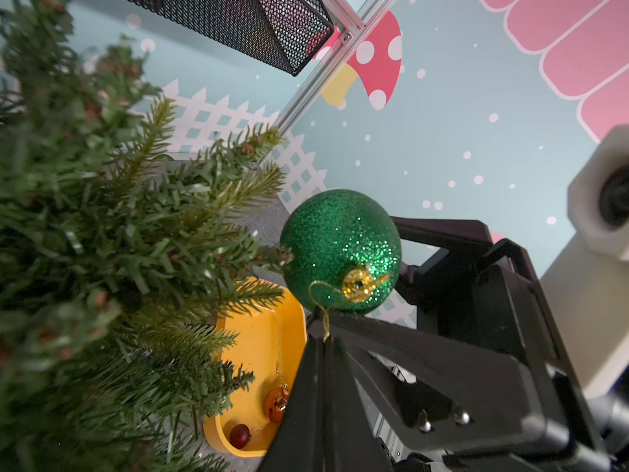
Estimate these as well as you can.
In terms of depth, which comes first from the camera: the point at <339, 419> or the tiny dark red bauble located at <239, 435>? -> the point at <339, 419>
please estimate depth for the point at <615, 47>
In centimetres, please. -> about 43.0 cm
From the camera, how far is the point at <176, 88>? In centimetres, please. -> about 47.7 cm
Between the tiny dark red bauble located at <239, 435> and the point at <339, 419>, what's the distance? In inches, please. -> about 16.9 in
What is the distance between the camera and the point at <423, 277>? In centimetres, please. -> about 15.8 cm
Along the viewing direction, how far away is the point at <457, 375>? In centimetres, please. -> about 9.4 cm
